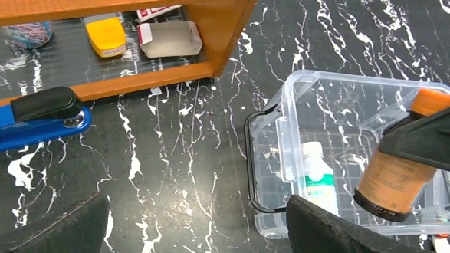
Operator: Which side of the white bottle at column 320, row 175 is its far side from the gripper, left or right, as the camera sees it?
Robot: right
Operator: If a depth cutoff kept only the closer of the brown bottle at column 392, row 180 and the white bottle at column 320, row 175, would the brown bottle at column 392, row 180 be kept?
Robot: yes
